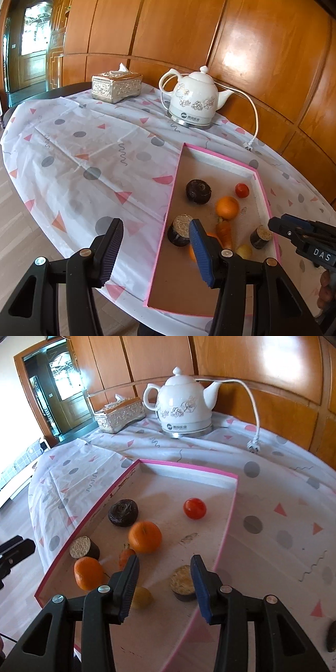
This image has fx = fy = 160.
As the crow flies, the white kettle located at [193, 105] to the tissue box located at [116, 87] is ten inches.
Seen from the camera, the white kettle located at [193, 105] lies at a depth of seventeen inches.
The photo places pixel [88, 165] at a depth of ten inches.
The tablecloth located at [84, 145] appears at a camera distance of twelve inches.
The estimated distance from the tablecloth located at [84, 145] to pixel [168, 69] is twenty inches.
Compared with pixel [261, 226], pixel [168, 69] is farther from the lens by fourteen inches.
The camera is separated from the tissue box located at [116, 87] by nineteen inches.
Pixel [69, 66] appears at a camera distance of thirty-three inches.
